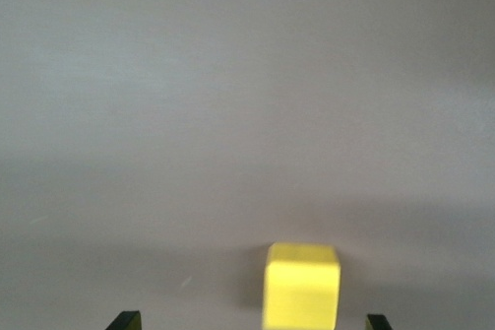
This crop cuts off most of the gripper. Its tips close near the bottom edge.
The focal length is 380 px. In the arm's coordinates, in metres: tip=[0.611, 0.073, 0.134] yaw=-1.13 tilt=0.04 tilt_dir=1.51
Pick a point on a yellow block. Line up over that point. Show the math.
Yellow block: at (301, 288)
Going straight down, the gripper lands at: (270, 256)
Error right in the image ~ 0.021 m
Error up in the image ~ -0.019 m
Image right, in the arm's axes = (cos(yaw), sin(yaw)) = (cos(-1.13), sin(-1.13)) = (0.427, -0.904)
Image up, in the arm's axes = (-sin(yaw), cos(yaw)) = (0.904, 0.427)
Move = error right * image right + error up * image up = 0.021 * (0.427, -0.904) + (-0.019) * (0.904, 0.427) = (-0.008, -0.027) m
New position = tip + move = (0.611, 0.073) + (-0.008, -0.027) = (0.603, 0.046) m
Length of the move = sqrt((-0.008)**2 + (-0.027)**2) = 0.028 m
Lined up to begin with (within 0.02 m)? 0.028 >= 0.02, so no
